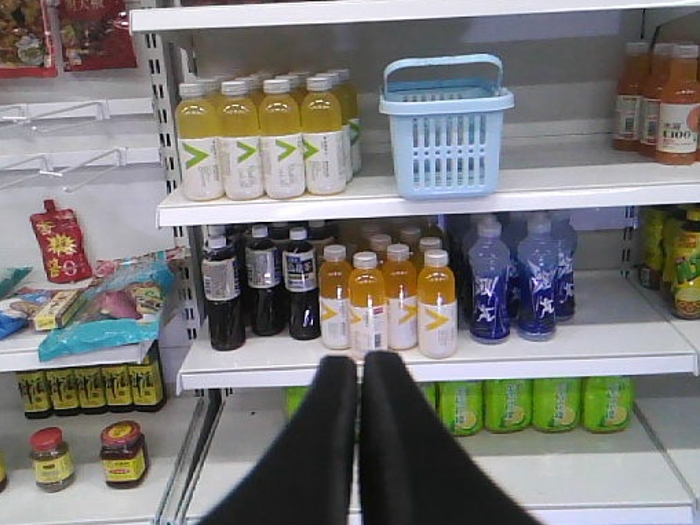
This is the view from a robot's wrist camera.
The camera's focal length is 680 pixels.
The spot at pixel column 210, row 236 is at a depth of 1.21 m.
Of the two, the spot at pixel column 139, row 88 and the spot at pixel column 378, row 313, the one nearest the camera is the spot at pixel column 378, row 313.
Out of the spot at pixel column 488, row 150 and the spot at pixel column 521, row 318, the one further from the camera is the spot at pixel column 521, row 318.
The spot at pixel column 139, row 88 lies at a distance from the spot at pixel column 560, row 419 of about 1.06 m.
